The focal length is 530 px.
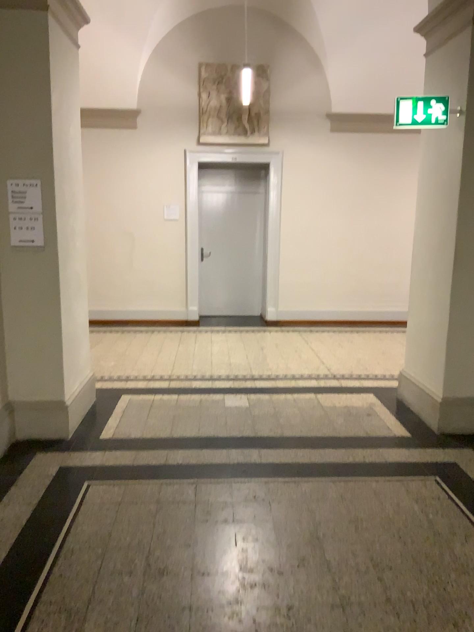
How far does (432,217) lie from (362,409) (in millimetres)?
1579

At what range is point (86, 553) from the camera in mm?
2373

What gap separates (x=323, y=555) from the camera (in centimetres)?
238

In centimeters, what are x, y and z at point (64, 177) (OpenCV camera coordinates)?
(-113, -87, 346)

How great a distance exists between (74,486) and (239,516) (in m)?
0.97

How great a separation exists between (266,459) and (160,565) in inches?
44.7

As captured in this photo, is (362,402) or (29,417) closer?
(29,417)

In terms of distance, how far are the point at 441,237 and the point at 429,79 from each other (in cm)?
115

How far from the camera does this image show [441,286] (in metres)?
3.96

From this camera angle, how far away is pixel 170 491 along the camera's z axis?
9.57 ft

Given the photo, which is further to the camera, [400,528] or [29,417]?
[29,417]

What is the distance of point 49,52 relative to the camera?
3289mm

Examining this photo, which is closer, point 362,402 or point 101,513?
point 101,513

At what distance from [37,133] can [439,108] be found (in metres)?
2.69

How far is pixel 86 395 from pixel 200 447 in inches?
52.0

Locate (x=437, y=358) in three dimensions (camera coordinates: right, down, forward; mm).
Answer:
(1484, 361, 3883)

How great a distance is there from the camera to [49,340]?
141 inches

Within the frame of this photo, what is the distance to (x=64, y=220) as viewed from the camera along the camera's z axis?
3.51 m

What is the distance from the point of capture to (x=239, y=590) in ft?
7.07

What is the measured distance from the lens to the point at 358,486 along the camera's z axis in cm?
299

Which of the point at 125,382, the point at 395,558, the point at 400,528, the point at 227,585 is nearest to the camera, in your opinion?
the point at 227,585

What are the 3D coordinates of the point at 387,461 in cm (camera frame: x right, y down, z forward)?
(95, 95, 329)

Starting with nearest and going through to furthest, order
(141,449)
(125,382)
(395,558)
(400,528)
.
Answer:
(395,558)
(400,528)
(141,449)
(125,382)
